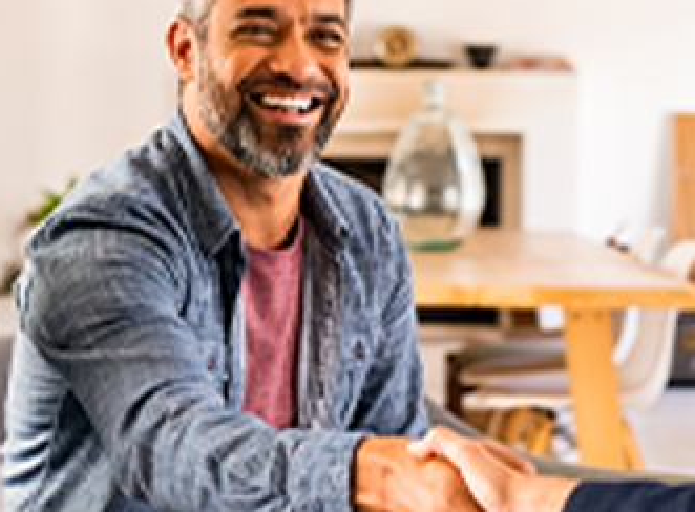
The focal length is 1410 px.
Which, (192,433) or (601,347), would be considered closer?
(192,433)

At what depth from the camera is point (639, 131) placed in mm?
6637

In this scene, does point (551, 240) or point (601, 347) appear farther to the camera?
point (551, 240)

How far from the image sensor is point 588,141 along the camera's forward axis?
21.8 feet

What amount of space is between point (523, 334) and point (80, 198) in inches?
126

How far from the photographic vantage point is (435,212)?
386 cm

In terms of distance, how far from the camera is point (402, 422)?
1852mm

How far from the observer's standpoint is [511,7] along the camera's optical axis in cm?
660

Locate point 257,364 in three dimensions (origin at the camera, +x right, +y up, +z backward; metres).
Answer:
(-0.11, -0.13, -1.71)

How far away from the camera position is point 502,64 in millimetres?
6584

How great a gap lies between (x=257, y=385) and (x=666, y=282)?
1.69 meters

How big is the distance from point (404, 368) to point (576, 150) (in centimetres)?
488

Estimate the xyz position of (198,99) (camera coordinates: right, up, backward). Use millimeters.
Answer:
(-185, 194, -1763)

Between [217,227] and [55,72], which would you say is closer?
[217,227]

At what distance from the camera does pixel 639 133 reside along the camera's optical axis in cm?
664

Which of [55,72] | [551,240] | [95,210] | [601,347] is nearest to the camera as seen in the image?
[95,210]

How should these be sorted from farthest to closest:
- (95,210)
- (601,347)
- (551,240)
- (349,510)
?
(551,240), (601,347), (95,210), (349,510)

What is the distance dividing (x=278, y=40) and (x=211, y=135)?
144 mm

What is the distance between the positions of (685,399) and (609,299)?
3288mm

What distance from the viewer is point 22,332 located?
5.37ft

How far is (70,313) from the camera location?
1529mm

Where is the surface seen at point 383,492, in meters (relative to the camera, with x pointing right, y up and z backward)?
(0.03, -0.23, -1.35)

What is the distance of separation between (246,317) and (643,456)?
3.75 m
